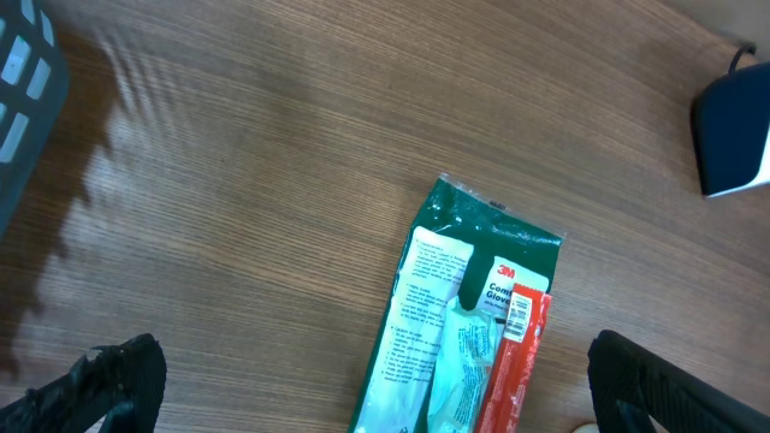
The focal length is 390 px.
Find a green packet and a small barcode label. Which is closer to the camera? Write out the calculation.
Green packet: pixel (474, 250), depth ≈ 31.3 cm
Small barcode label: pixel (520, 312), depth ≈ 27.9 cm
Comparison: 27.9 < 31.3
Closer: small barcode label
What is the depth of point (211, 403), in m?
0.265
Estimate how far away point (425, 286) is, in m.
0.298
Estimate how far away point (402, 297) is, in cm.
29.3
